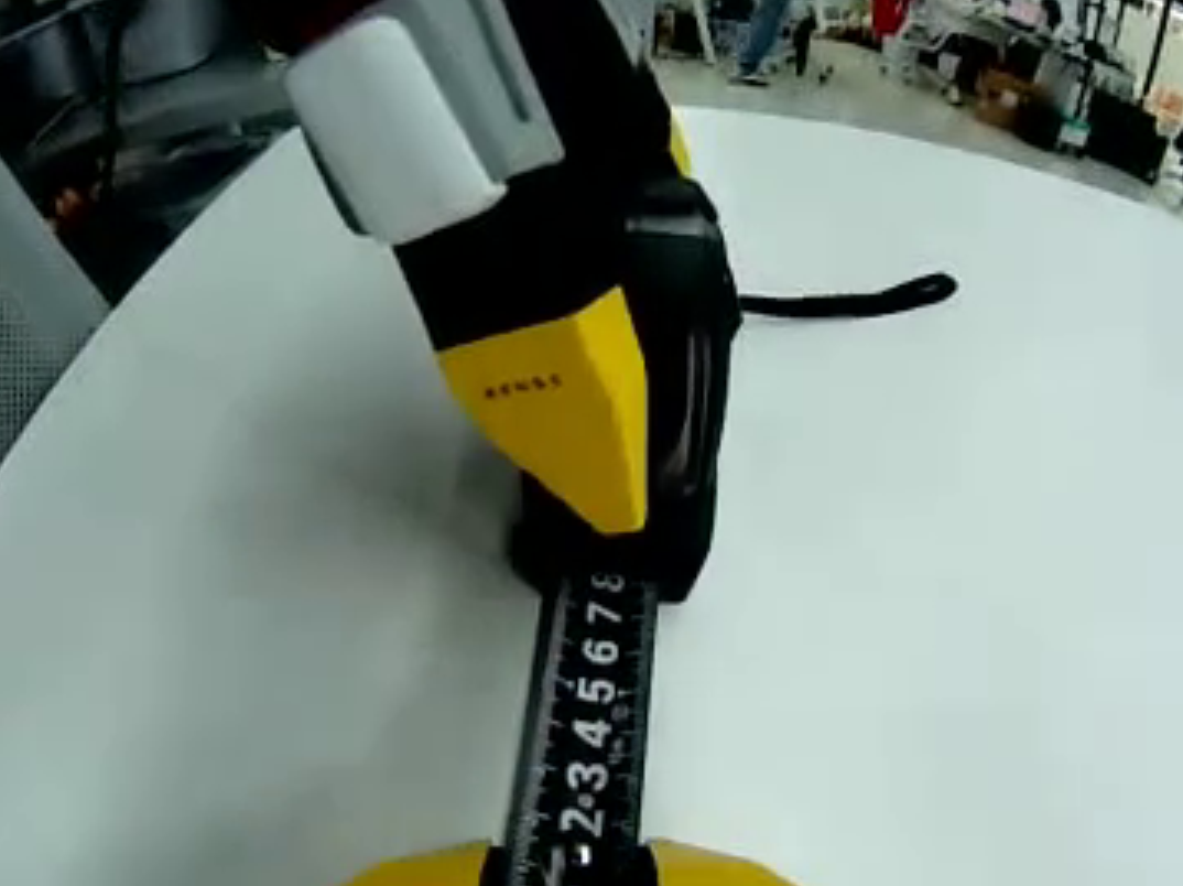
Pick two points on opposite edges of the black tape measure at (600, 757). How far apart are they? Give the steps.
Real span ≈ 2.3 cm
Edge pixels: (525, 753), (643, 760)
Apparent span = sqrt((643 - 525)^2 + (760 - 753)^2) = 118 px
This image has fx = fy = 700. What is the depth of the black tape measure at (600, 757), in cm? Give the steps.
Depth = focal length * real span / apparent span = 700 * 2.3 / 118 = 13.6 cm
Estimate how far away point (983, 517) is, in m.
0.19
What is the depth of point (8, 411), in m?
0.23
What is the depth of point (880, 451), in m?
0.21
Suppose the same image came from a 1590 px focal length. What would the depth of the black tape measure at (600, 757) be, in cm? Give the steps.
Depth = focal length * real span / apparent span = 1590 * 2.3 / 118 = 31.0 cm
